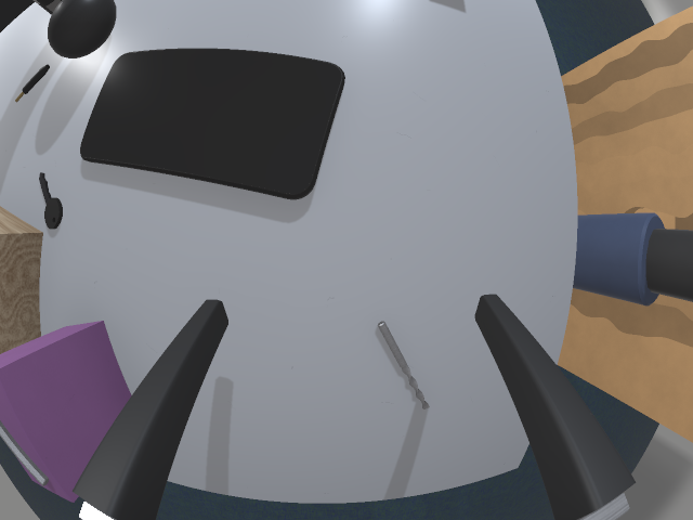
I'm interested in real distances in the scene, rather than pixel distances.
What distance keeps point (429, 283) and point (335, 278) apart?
0.050m

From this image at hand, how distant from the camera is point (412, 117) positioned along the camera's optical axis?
0.440 feet

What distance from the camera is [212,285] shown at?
0.132m

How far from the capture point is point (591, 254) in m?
0.201

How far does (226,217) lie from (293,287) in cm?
4.9

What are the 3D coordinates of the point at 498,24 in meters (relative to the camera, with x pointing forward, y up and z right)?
(0.132, 0.177, 0.114)

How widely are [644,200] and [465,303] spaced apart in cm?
37.4

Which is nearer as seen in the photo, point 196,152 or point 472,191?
point 196,152

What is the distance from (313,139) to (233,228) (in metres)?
0.059

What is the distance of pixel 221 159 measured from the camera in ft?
0.392

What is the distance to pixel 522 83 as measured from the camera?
138mm

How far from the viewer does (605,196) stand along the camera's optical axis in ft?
0.970

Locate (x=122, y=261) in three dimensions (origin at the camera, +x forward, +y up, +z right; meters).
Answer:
(0.126, -0.001, -0.131)

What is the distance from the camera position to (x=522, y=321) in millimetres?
152

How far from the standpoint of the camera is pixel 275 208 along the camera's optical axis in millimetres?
132

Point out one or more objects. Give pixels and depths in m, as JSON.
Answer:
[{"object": "box", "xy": [81, 391], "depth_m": 0.090}, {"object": "key", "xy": [51, 206], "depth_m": 0.112}, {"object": "phone", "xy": [218, 117], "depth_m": 0.117}]
